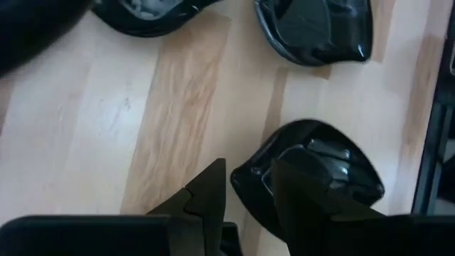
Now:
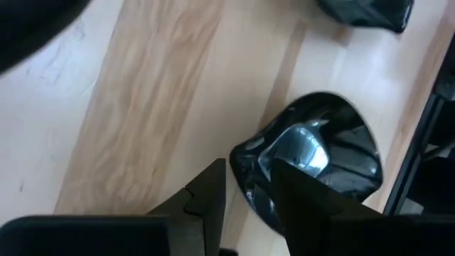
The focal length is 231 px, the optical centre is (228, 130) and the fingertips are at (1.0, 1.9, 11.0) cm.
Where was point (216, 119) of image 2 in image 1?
[223, 150]
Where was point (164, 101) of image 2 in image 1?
[183, 142]
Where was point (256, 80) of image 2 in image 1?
[251, 115]
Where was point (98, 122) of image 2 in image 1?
[141, 162]
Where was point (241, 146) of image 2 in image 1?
[241, 168]
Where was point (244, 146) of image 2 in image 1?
[244, 168]
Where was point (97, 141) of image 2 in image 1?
[141, 175]
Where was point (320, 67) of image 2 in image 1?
[306, 98]
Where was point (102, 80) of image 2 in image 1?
[141, 135]
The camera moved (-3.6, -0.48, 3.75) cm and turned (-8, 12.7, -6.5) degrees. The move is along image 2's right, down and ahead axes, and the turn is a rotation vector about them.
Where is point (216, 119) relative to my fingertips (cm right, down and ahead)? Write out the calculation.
Match in image 1: (223, 150)
Lens distortion: small
With the camera's turn undone = (223, 150) rotated by (8, -12.7, 6.5) degrees = (170, 114)
Parallax in x = 170 - 216 = -46 px
Pixels from centre = 170 - 228 = -58 px
Depth = (focal length * move right - pixels from centre * move ahead) / parallax = (231 * (-3.6) - (-58) * 3.75) / (-46) = (-831.6 - (-217.5)) / (-46) = -614.1 / (-46) = 13.3 cm
Right of the camera = (x - centre x) * depth / focal length = (216 - 228) * 13.3 / 231 = -0.7 cm
Down from the camera = (y - centre y) * depth / focal length = (119 - 130) * 13.3 / 231 = -0.6 cm
Offset = (right, down, depth) - fingertips = (-0.7, -0.6, 13.3) - (1.0, 1.9, 11.0) = (-1.7, -2.5, 2.3) cm
Is that point where the fingertips would close? no
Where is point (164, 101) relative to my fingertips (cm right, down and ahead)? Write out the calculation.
Match in image 1: (183, 142)
Lens distortion: small
With the camera's turn undone = (183, 142) rotated by (8, -12.7, 6.5) degrees = (127, 101)
Parallax in x = 127 - 164 = -37 px
Pixels from centre = 127 - 228 = -101 px
Depth = (focal length * move right - pixels from centre * move ahead) / parallax = (231 * (-3.6) - (-101) * 3.75) / (-37) = (-831.6 - (-378.75)) / (-37) = -452.85 / (-37) = 12.2 cm
Right of the camera = (x - centre x) * depth / focal length = (164 - 228) * 12.2 / 231 = -3.4 cm
Down from the camera = (y - centre y) * depth / focal length = (101 - 130) * 12.2 / 231 = -1.5 cm
Offset = (right, down, depth) - fingertips = (-3.4, -1.5, 12.2) - (1.0, 1.9, 11.0) = (-4.4, -3.4, 1.2) cm
Is that point where the fingertips would close? no
